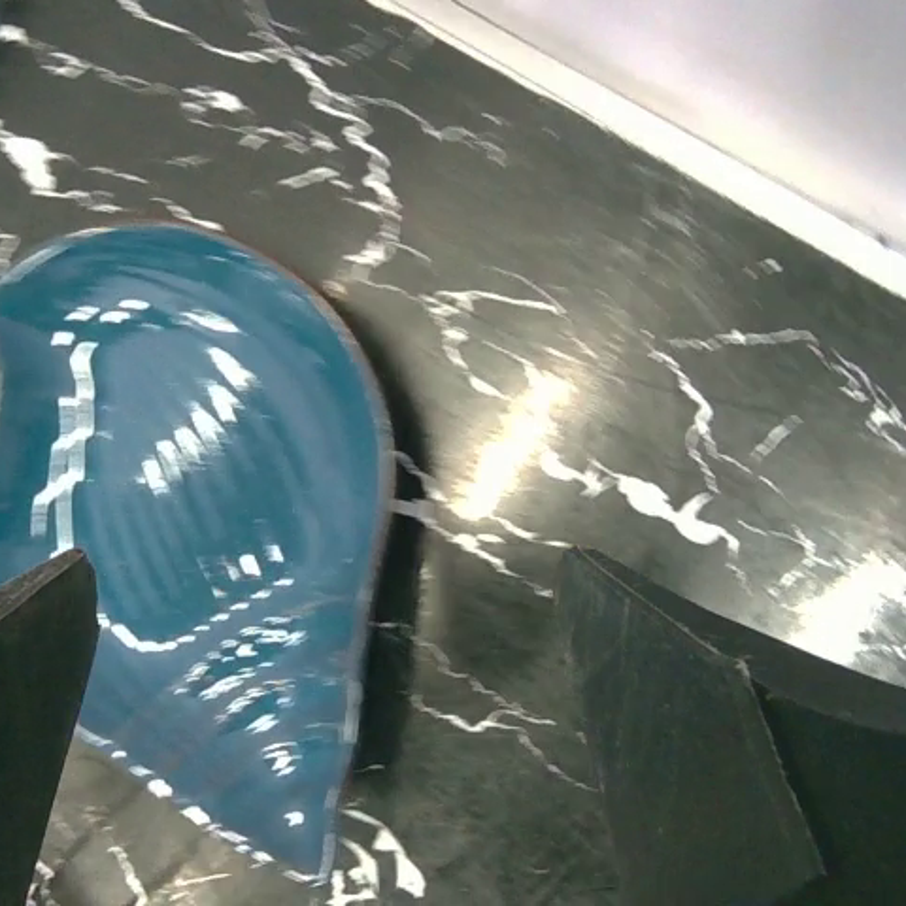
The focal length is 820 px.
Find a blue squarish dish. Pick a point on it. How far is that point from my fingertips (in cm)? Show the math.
Where the fingertips would meet: pixel (295, 558), depth: about 14.9 cm
Blue squarish dish: pixel (185, 453), depth: about 27.5 cm
Ahead = object depth - fingertip depth = 27.5 - 14.9 = 12.6 cm
Right of the fingertips: about -4.4 cm
Down from the fingertips: about -2.0 cm
Straight-line distance = sqrt(ahead^2 + right^2 + down^2) = sqrt(12.6^2 + (-4.4)^2 + (-2.0)^2) = 13.5 cm
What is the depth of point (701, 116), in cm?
23.1
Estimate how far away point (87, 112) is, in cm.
30.7
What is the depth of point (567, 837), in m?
0.239
